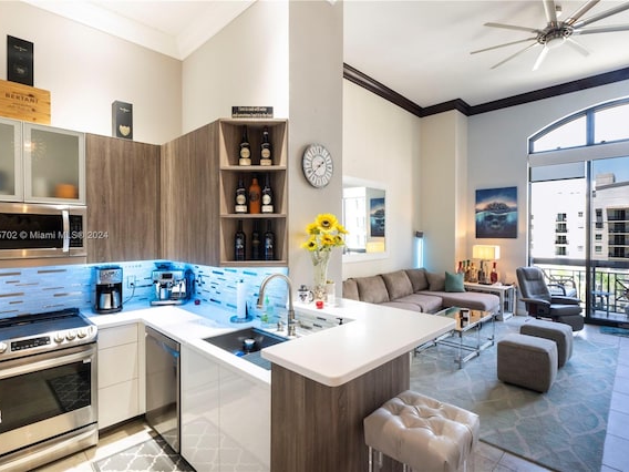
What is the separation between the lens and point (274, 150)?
92.5 inches

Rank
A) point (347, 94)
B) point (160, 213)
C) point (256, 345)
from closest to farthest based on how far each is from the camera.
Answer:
point (256, 345), point (160, 213), point (347, 94)

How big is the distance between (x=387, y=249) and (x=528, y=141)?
327 centimetres

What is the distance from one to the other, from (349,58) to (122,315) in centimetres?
413

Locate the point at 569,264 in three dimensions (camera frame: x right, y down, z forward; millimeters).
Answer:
(4403, 486, 5592)

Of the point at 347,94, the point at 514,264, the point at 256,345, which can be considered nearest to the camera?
the point at 256,345

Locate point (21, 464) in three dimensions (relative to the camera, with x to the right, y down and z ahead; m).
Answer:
(-1.82, 1.42, 2.09)

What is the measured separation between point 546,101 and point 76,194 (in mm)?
6794

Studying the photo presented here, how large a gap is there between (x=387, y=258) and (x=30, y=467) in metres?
4.70

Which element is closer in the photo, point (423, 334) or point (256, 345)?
point (423, 334)

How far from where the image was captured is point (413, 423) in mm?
1358

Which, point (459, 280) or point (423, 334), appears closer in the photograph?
point (423, 334)

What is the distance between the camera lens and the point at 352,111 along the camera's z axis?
4.91 m

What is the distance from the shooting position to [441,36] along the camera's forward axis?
395 cm

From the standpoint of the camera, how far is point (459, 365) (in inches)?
147

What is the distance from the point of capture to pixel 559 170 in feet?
18.4

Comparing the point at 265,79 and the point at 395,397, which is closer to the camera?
the point at 395,397

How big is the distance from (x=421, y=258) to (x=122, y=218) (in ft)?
17.4

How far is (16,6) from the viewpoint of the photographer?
255 centimetres

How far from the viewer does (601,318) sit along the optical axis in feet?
17.5

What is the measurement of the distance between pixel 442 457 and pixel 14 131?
10.0 feet

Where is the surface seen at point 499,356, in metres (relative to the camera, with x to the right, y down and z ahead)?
(1.89, 1.22, 3.32)

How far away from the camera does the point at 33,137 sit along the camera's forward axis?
7.56ft
